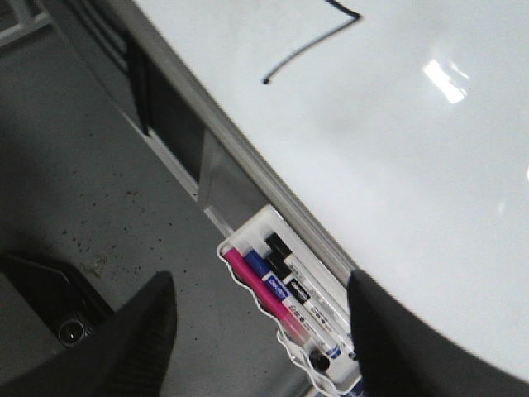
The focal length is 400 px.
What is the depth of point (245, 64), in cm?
28.9
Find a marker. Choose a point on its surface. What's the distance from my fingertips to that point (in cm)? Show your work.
Where the fingertips would meet: at (270, 299), depth ≈ 11.7 cm
Marker: at (322, 339), depth ≈ 42.3 cm
Ahead = object depth - fingertip depth = 42.3 - 11.7 = 30.6 cm
Right of the fingertips ≈ 5.6 cm
Down from the fingertips ≈ 12.4 cm
Total distance = √(ahead² + right² + down²) = √(30.6² + 5.6² + 12.4²) = 33.5 cm
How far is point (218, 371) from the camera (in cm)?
100.8
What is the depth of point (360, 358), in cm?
10.5
